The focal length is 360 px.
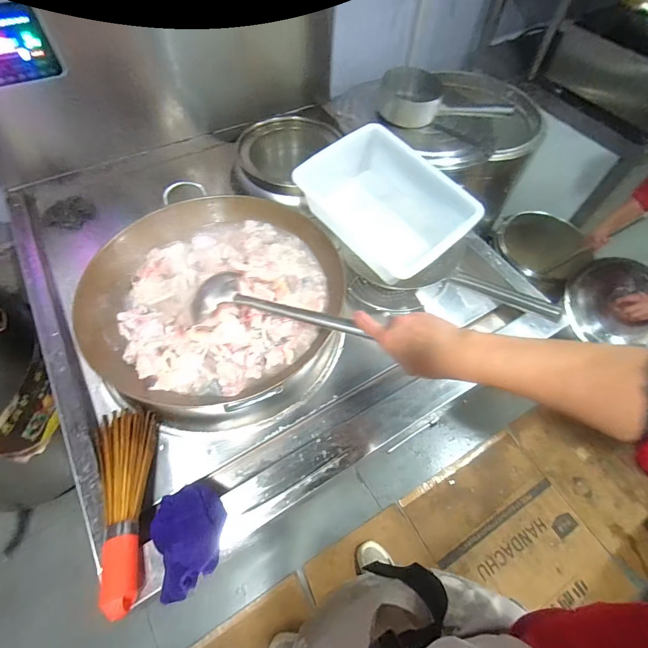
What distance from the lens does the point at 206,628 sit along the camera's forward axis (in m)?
1.140

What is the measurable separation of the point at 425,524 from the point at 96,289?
130.2cm

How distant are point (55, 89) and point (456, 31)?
1.468 m

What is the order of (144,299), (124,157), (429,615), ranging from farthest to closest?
(124,157) → (144,299) → (429,615)

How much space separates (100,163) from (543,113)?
1628mm

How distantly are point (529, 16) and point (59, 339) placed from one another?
1.941 m

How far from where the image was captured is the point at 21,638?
3.783ft

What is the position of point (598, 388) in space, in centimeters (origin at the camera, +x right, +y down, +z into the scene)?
(24.2, 5.7, 32.1)

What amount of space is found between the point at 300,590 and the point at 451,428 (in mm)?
844

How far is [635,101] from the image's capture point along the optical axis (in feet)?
3.849

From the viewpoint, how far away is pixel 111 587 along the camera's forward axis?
508mm

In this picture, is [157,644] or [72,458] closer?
[72,458]

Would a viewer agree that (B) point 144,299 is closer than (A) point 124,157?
Yes

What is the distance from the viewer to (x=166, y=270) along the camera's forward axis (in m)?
0.781

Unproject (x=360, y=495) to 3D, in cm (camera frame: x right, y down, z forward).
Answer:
(14.1, 66.0, 140.5)

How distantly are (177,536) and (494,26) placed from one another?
2000 mm

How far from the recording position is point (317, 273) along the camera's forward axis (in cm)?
76.8

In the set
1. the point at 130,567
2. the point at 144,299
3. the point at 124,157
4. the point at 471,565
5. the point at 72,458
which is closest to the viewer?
the point at 130,567

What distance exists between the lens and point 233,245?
2.663ft

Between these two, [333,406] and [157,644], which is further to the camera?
[157,644]

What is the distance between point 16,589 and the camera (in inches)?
47.58

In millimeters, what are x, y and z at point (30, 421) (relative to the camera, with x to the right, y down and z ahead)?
(-773, 256, 961)

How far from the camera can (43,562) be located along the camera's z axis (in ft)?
4.093
